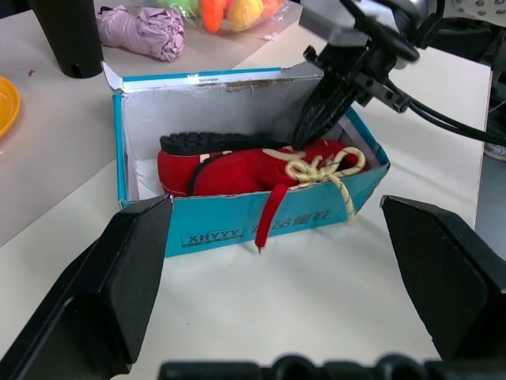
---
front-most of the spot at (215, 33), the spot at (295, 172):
the spot at (295, 172)
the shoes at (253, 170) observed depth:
10.1 inches
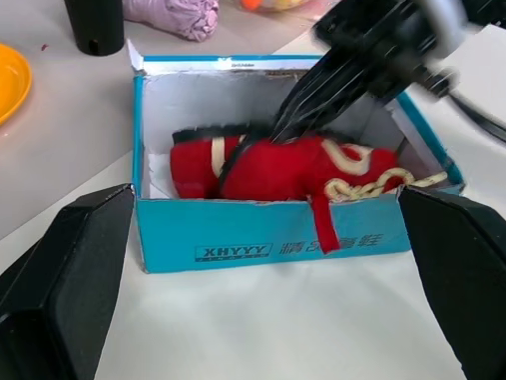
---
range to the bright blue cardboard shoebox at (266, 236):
9.7 inches
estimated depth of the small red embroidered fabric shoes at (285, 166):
9.5 inches
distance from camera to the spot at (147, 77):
10.8 inches
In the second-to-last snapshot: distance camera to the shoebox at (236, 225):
9.7 inches
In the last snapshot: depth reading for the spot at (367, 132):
12.4 inches
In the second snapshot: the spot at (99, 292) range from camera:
2.9 inches
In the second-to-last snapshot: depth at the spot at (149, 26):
16.0 inches
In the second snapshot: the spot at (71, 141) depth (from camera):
13.3 inches
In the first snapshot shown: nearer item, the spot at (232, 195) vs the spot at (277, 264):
the spot at (232, 195)
